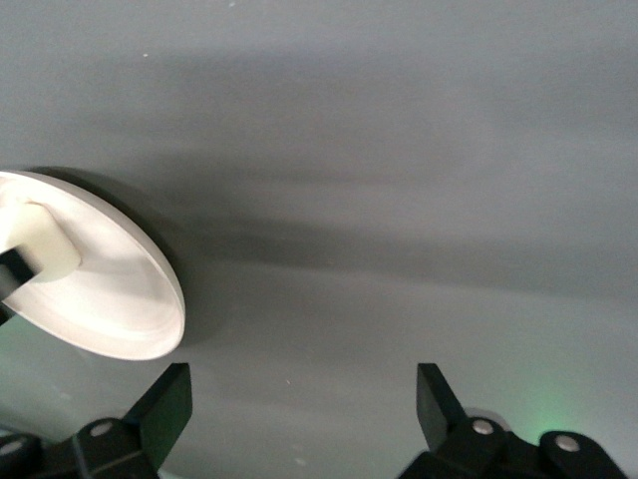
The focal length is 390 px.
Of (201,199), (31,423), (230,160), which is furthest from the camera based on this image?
(31,423)

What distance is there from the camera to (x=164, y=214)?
0.904 feet

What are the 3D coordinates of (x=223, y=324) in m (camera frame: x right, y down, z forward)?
(-0.087, 0.075, 0.343)

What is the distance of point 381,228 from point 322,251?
0.151 feet

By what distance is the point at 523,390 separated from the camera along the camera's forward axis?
0.312 m

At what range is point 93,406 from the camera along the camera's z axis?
52.7 cm

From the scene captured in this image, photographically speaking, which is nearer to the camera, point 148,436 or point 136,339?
point 148,436

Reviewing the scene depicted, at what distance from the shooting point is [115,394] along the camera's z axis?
0.486 metres

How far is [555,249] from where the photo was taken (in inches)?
8.92

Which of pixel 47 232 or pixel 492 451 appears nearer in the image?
pixel 492 451

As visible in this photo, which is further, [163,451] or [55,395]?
[55,395]

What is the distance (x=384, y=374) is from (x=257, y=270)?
0.148 metres

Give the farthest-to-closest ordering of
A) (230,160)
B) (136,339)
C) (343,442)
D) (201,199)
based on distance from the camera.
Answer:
1. (343,442)
2. (136,339)
3. (201,199)
4. (230,160)

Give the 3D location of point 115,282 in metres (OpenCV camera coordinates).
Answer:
(-0.180, 0.036, 0.334)

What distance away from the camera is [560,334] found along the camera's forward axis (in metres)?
0.266

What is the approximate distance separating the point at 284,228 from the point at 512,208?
0.459ft

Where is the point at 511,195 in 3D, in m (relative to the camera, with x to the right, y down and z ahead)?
(0.105, -0.025, 0.212)

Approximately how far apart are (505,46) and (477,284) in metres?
0.145

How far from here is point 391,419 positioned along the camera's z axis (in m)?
0.381

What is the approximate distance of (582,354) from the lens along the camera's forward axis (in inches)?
10.79

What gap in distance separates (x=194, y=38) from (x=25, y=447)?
0.185 m

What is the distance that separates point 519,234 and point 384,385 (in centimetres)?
19.2

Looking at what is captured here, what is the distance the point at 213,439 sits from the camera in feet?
1.661
